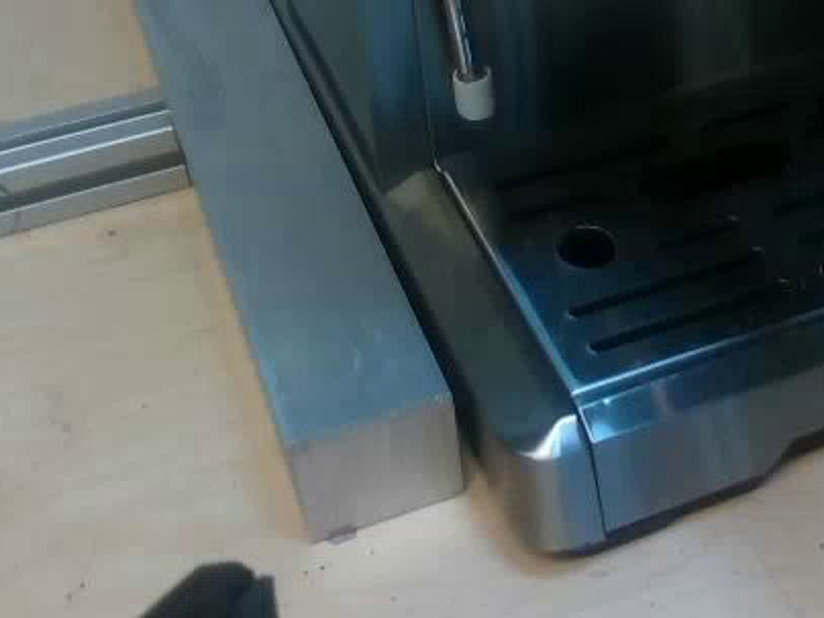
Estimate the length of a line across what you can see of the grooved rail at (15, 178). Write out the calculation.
True size ≈ 4.2 cm
Edge pixels: (2, 125), (29, 228)
Apparent size = √((29 - 2)² + (228 - 125)²) = 106 px
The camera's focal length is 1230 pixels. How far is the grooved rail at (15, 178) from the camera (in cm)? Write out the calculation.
Distance from the camera = focal length × true size / apparent size = 1230 × 4.2 / 106 = 48.7 cm
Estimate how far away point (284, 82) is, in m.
0.469
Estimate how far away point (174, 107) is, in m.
0.459
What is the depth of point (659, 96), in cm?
44.3
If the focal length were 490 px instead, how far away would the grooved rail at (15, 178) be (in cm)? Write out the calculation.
Distance from the camera = focal length × true size / apparent size = 490 × 4.2 / 106 = 19.4 cm
